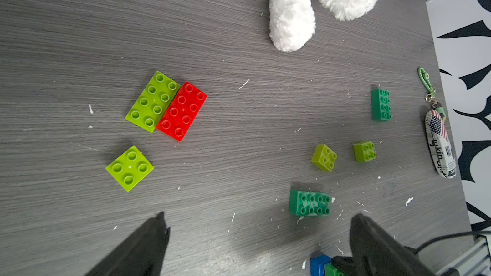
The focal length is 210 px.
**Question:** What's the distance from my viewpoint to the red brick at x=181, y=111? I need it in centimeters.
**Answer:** ~24.9 cm

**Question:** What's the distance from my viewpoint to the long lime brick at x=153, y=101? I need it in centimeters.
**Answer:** ~24.3 cm

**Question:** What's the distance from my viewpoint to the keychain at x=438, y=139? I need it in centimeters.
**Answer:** ~52.3 cm

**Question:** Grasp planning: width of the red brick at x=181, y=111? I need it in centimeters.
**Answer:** ~3.2 cm

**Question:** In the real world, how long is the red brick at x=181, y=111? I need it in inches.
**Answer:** ~2.5 in

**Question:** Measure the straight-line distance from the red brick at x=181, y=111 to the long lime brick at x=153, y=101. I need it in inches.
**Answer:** ~1.3 in

